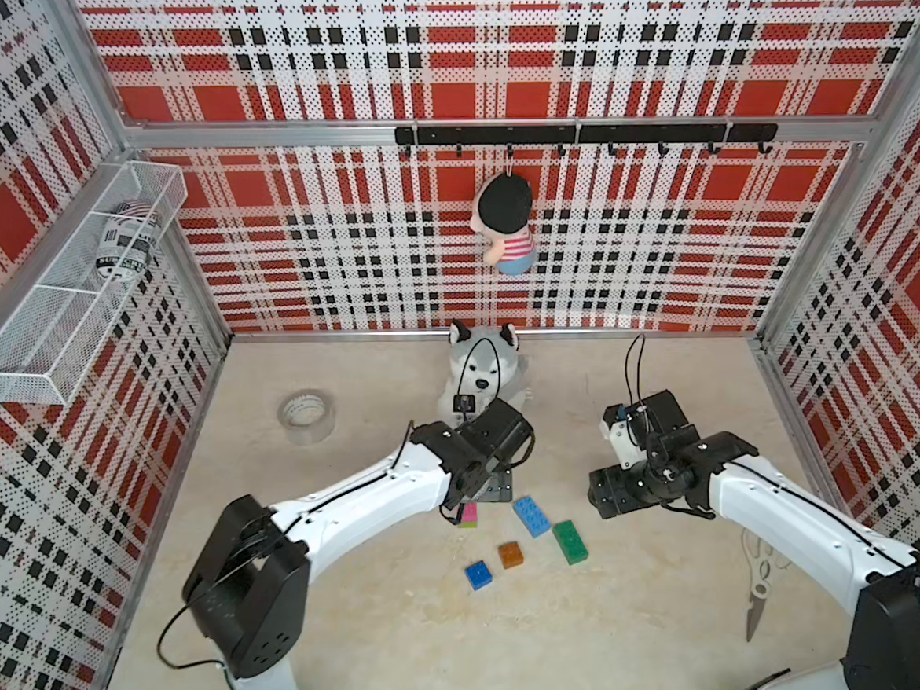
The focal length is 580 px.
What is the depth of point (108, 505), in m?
0.90
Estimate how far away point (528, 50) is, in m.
0.84
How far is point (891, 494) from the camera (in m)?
0.92
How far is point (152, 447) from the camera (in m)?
1.02
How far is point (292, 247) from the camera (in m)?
1.12
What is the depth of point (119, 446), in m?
0.93
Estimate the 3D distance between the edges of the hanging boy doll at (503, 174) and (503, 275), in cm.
16.9
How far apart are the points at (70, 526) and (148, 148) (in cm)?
59.4
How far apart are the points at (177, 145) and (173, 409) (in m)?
0.47
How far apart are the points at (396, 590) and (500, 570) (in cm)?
16.4
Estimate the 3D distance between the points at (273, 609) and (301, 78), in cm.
77.0
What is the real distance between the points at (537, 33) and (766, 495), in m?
0.69
